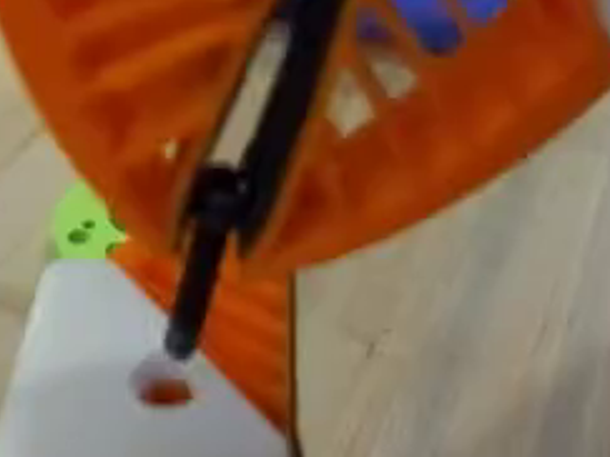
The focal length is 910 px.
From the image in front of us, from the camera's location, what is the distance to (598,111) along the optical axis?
527mm

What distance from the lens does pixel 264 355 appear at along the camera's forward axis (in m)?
0.156

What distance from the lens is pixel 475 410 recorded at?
362 millimetres

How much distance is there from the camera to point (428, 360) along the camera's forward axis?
37.9cm

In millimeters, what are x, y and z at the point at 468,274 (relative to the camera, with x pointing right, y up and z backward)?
(74, -21, -419)

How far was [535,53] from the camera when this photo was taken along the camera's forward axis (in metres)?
0.122

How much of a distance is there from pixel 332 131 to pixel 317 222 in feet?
0.047

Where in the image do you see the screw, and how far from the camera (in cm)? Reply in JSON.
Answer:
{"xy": [161, 387], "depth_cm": 13.7}

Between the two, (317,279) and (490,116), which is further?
(317,279)

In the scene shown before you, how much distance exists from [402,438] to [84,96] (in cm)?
25.5

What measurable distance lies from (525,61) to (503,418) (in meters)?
0.259

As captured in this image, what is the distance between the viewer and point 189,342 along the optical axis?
14.7cm

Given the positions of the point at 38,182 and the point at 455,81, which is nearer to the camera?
the point at 455,81

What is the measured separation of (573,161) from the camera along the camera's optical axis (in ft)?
1.606

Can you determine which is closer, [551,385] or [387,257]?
[551,385]

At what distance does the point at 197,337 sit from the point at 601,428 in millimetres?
249

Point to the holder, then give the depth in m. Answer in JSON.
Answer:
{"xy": [74, 435], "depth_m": 0.126}

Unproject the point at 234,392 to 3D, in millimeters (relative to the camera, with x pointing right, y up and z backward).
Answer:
(-10, -24, -136)

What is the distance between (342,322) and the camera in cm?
39.3
